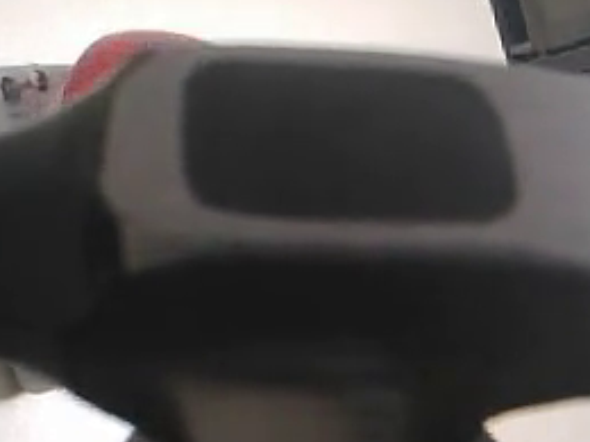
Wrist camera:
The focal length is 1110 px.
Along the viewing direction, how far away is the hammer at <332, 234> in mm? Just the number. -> 62
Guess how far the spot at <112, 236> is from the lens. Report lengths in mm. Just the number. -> 62
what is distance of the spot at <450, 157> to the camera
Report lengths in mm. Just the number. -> 65
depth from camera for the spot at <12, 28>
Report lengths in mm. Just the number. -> 329
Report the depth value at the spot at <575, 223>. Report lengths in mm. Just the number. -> 65
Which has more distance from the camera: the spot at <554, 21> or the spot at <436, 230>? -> spot at <554, 21>
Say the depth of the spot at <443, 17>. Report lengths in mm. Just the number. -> 761
